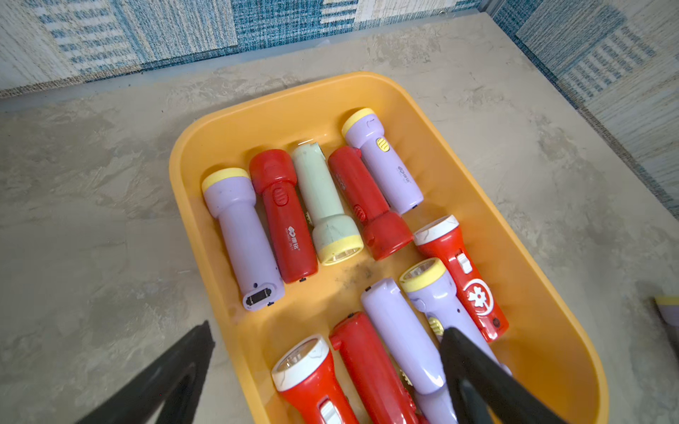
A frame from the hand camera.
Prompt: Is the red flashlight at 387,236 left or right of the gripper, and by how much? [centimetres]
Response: right: 5.5

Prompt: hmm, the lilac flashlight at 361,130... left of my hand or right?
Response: right

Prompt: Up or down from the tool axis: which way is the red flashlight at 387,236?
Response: down

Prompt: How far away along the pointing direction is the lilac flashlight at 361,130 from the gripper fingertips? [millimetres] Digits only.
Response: 219

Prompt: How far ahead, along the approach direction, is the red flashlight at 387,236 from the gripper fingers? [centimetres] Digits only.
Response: 12.8

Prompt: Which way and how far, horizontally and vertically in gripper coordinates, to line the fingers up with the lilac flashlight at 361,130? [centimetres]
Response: right: 3.7, then up: 3.8

